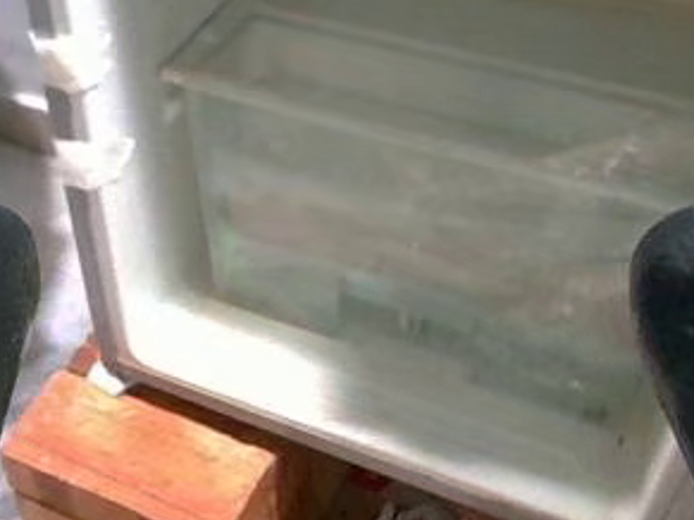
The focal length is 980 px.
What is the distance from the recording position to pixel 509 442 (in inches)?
28.18

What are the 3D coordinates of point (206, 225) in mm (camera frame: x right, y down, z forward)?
(-111, -29, 748)

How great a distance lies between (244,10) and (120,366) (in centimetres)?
30.3

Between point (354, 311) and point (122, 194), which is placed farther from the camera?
point (354, 311)

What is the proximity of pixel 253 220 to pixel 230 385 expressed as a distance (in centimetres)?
13.0

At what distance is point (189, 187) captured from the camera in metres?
0.749

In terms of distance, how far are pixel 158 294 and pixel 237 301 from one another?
0.070 m

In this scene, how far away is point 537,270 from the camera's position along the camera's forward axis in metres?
0.657

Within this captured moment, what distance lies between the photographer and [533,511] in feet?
2.246

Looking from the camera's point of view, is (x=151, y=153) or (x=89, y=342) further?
(x=89, y=342)

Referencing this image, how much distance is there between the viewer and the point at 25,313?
98mm

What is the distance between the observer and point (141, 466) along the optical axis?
2.459 feet

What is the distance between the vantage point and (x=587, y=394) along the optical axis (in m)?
0.719

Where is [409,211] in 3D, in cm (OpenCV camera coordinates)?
(4.2, -3.5, 66.4)

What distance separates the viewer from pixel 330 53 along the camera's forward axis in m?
0.741

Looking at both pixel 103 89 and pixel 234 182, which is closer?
pixel 103 89

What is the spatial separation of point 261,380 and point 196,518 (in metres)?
0.114

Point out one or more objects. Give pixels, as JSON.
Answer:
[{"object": "clear crisper drawer", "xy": [461, 194]}]
